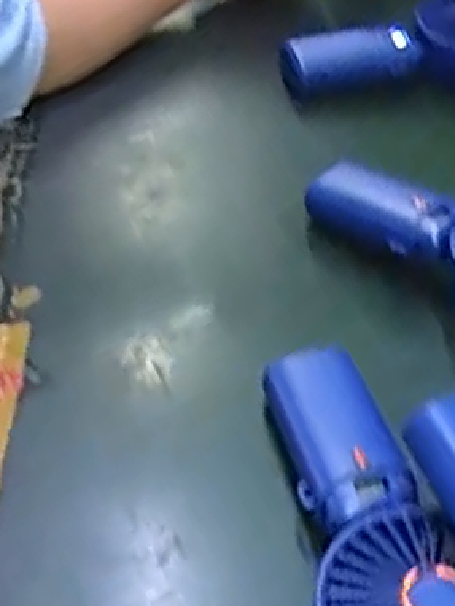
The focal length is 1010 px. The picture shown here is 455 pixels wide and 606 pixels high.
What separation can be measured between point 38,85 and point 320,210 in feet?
0.66

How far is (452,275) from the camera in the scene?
1.731 feet

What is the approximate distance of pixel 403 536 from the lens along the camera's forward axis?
0.41m

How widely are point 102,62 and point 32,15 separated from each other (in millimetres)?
103

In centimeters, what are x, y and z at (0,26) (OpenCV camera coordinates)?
(-13.4, -16.3, 58.6)

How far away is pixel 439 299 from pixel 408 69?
0.21 metres

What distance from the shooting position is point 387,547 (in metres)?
0.41

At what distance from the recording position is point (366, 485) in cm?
43.2

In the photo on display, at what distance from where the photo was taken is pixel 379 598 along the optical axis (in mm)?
390

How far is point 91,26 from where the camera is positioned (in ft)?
2.21

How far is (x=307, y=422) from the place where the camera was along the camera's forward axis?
485mm

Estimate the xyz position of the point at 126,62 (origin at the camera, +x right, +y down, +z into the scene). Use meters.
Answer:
(-0.069, -0.163, 0.677)

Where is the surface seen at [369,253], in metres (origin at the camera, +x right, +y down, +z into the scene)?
(0.080, -0.028, 0.570)

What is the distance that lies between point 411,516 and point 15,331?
0.703ft

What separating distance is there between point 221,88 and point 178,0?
76mm

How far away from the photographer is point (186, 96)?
68.3 centimetres

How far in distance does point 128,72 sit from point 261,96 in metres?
0.10

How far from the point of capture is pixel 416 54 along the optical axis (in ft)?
2.25
